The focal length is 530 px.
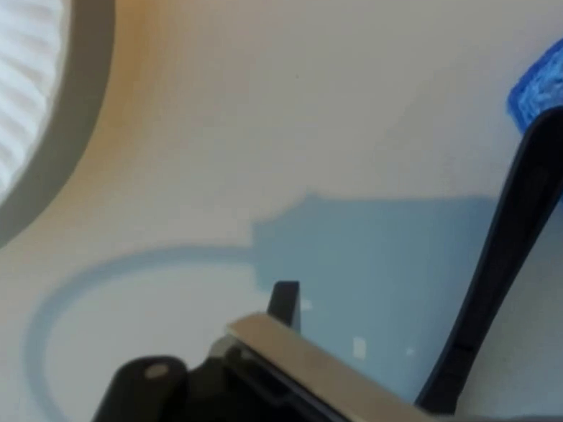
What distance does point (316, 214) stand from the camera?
188 mm

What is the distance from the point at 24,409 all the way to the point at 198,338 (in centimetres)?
7.8

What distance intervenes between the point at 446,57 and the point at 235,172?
0.080 m

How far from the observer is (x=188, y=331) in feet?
0.677

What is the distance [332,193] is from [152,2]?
8.3 centimetres

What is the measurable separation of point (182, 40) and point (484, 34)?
9.6 cm

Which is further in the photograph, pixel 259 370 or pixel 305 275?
pixel 305 275

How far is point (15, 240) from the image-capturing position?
200 millimetres

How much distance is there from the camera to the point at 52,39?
0.163 m

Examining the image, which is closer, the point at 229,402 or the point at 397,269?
the point at 229,402

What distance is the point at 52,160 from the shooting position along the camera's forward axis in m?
0.184

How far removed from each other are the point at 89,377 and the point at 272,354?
5.48 inches

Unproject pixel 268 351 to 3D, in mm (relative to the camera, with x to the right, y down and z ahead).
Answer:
(-2, 28, 105)

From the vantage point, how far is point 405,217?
186 millimetres

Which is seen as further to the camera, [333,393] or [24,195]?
[24,195]

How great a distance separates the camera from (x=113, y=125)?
18.4 cm

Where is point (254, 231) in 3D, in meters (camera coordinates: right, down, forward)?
(-0.009, 0.007, 0.192)

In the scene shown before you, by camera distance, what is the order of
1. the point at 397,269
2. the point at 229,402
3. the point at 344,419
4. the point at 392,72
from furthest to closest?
the point at 397,269 → the point at 392,72 → the point at 229,402 → the point at 344,419

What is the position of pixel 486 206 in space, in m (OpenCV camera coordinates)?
(0.073, -0.002, 0.182)

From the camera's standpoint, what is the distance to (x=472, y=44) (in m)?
0.167

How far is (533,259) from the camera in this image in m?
0.186

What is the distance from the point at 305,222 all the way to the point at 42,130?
0.088 metres

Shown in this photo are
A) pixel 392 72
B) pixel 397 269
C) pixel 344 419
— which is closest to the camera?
pixel 344 419
